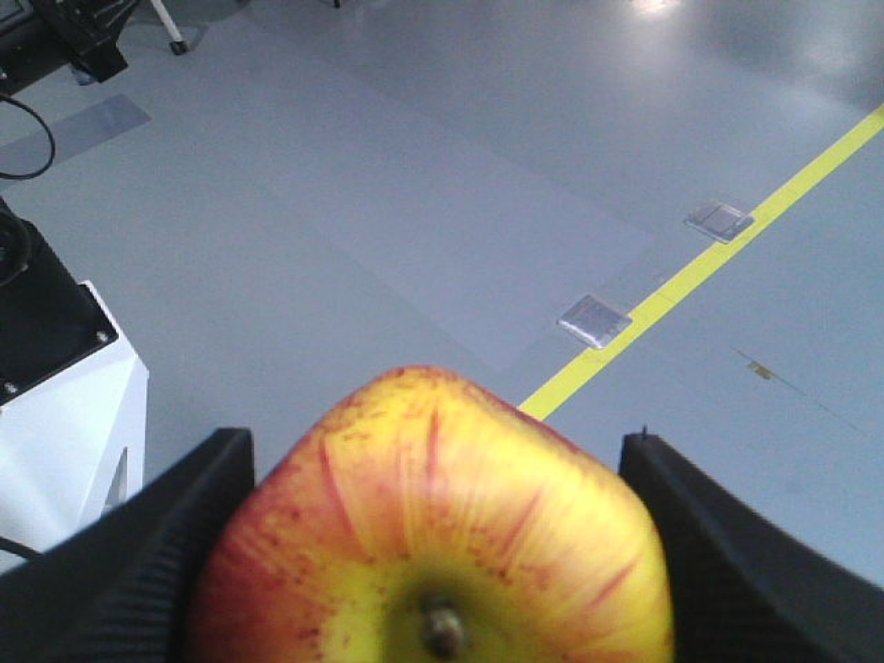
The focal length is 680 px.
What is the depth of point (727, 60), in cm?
216.9
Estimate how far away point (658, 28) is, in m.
2.35
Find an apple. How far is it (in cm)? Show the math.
Position in the image: (431, 525)
Edge pixels: (235, 514), (648, 514)
Apparent size = 648 - 235 = 413 px
Physical size ≈ 5.9 cm
Distance from the camera = focal length × physical size / apparent size = 680 × 5.9 / 413 = 9.7 cm
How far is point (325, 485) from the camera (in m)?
0.09
